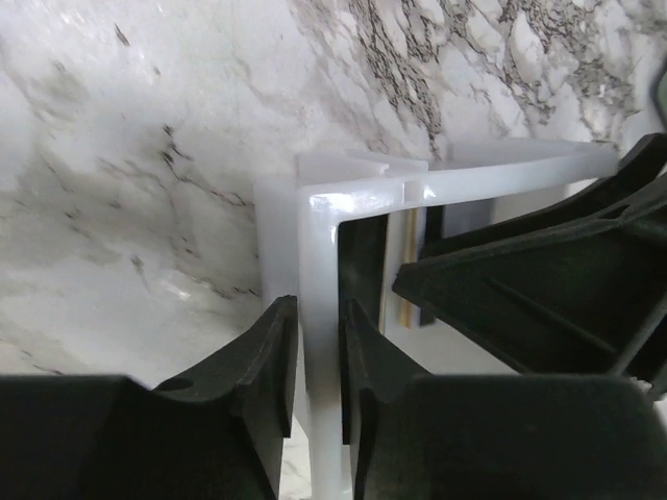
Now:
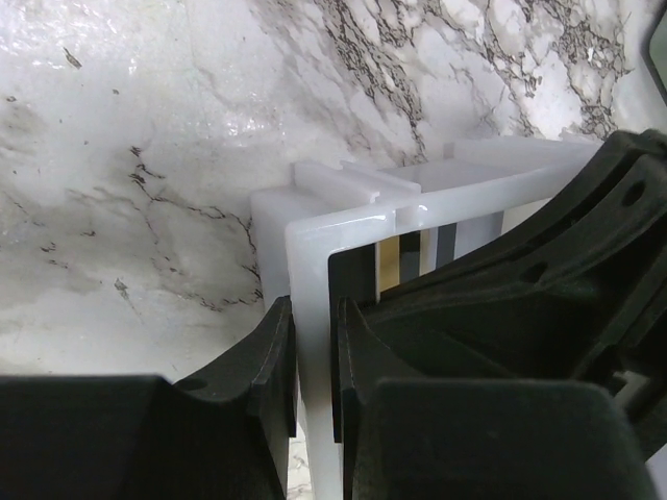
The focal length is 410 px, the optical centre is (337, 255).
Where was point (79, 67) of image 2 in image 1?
[127, 45]
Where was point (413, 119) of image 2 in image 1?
[432, 132]
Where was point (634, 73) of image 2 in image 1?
[642, 113]
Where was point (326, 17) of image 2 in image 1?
[360, 26]
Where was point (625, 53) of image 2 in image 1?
[635, 94]
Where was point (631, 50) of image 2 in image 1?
[640, 92]
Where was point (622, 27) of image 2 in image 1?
[633, 69]
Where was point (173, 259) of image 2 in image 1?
[190, 241]
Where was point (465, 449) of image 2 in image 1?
on the gripper
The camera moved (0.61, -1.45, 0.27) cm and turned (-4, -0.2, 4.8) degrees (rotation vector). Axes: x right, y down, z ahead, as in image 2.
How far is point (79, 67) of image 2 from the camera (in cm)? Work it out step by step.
Match in image 1: (127, 45)
Lens distortion: small
Corrected for the turn = (127, 45) rotated by (4, 0.2, -4.8) degrees = (102, 27)
Shift in y = 27 - 67 = -40 px
Pixels from centre = 27 - 255 = -228 px
Depth = (focal length · move down - pixels from centre · move ahead) / shift = (410 · (-1.45) - (-228) · 0.27) / (-40) = (-594.5 - (-61.56)) / (-40) = -532.94 / (-40) = 13.3 cm
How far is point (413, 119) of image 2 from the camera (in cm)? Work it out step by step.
Match in image 1: (432, 132)
Lens distortion: small
Corrected for the turn = (432, 132) rotated by (4, 0.2, -4.8) degrees = (424, 92)
Shift in y = 92 - 119 = -27 px
Pixels from centre = 92 - 255 = -163 px
Depth = (focal length · move down - pixels from centre · move ahead) / shift = (410 · (-1.45) - (-163) · 0.27) / (-27) = (-594.5 - (-44.01)) / (-27) = -550.49 / (-27) = 20.4 cm
